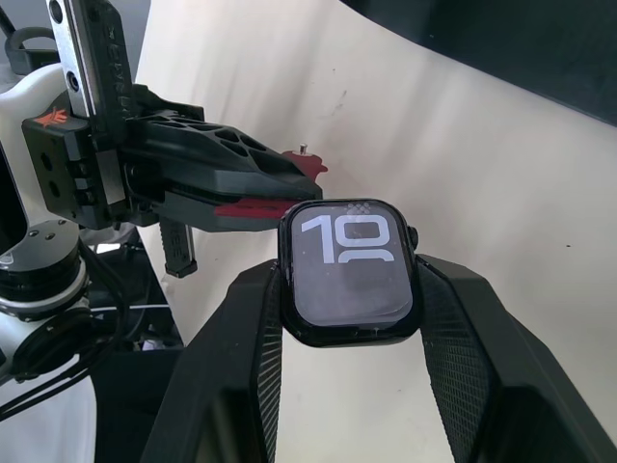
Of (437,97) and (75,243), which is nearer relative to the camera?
(437,97)

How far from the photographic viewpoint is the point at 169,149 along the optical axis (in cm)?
11.8

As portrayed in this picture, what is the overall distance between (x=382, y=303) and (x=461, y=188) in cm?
8.3

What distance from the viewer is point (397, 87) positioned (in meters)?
0.181

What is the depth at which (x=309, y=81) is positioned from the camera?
23.8cm

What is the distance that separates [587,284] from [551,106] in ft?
0.192

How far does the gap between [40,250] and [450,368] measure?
269mm

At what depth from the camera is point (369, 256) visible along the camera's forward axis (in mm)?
93

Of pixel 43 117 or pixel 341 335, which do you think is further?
pixel 43 117

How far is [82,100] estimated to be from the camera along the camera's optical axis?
4.56 inches

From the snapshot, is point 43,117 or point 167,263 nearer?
point 43,117

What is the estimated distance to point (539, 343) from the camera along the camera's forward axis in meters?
0.063

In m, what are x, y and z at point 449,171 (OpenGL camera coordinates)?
(0.058, 0.023, -0.155)

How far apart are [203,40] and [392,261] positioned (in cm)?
37.7

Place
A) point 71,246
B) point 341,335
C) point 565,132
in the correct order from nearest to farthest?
point 341,335
point 565,132
point 71,246

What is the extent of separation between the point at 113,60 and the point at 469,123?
130mm

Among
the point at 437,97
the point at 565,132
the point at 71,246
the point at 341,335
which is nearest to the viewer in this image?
the point at 341,335

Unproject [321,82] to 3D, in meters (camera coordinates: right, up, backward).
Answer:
(0.008, 0.088, -0.229)

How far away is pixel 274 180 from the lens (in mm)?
111

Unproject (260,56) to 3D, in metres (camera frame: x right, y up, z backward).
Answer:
(-0.036, 0.131, -0.290)

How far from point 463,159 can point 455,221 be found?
25 millimetres

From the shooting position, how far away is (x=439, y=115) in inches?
6.37

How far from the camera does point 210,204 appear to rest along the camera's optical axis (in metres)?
0.113
